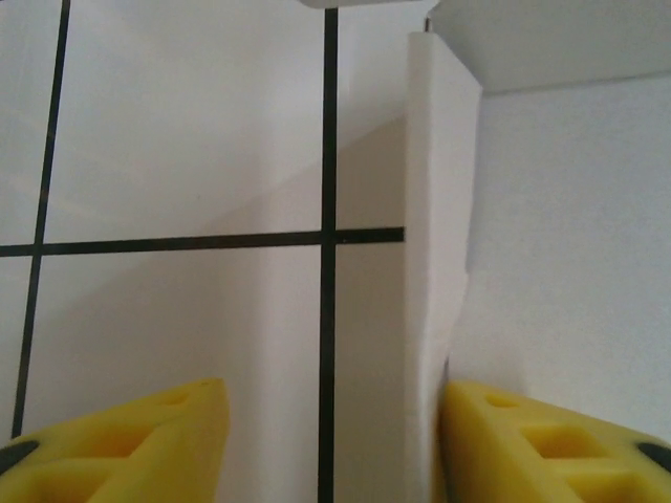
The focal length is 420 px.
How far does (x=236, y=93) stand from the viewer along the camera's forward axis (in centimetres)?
12.4

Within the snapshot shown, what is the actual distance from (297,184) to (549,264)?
0.066 metres

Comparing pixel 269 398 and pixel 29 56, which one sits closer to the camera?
pixel 269 398

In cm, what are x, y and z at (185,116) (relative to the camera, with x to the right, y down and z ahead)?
(-4.6, -4.2, 12.7)

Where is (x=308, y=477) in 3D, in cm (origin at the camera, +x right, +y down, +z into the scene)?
(-0.6, 5.5, 10.1)

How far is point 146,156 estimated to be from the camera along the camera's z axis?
0.129 m

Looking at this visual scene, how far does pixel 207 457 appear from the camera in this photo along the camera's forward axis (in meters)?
0.086

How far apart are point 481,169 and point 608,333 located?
0.150 feet

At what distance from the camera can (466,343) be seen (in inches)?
3.73

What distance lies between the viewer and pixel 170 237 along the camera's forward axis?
12.2cm

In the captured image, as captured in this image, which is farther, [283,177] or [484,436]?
[283,177]

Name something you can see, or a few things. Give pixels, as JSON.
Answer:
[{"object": "upright white box wall", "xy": [440, 210]}]

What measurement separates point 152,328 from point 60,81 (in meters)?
0.097

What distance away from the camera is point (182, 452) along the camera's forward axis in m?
0.073

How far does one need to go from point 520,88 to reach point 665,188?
0.039 metres

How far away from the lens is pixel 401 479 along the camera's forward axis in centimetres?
9.5

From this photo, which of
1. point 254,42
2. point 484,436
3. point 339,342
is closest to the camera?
point 484,436

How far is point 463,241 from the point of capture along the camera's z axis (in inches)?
3.86
